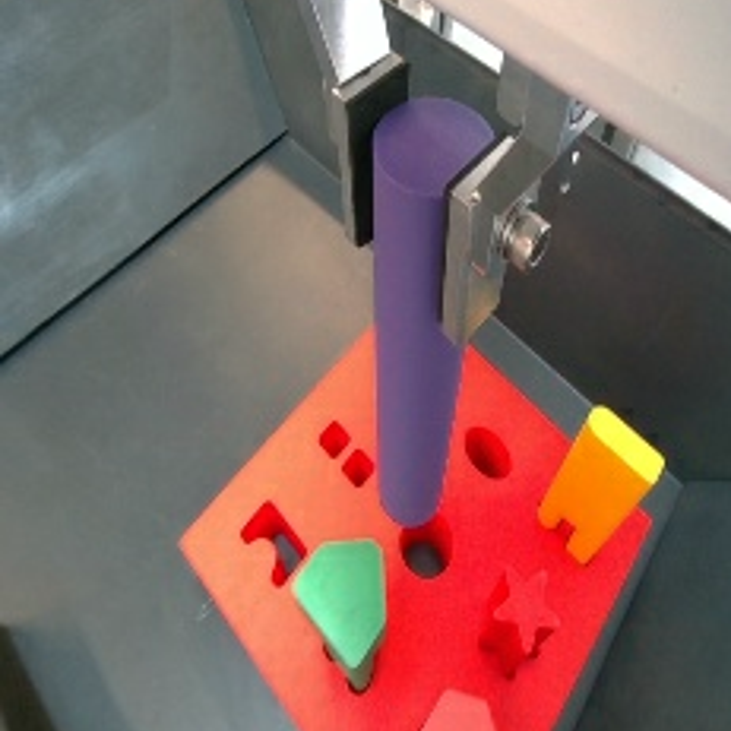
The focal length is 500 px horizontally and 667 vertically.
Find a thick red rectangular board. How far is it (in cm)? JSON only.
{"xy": [492, 523], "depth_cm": 33.8}
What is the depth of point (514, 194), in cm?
11.2
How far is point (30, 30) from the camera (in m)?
0.451
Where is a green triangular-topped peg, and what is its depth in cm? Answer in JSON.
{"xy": [343, 590], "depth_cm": 21.9}
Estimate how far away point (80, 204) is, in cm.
47.0
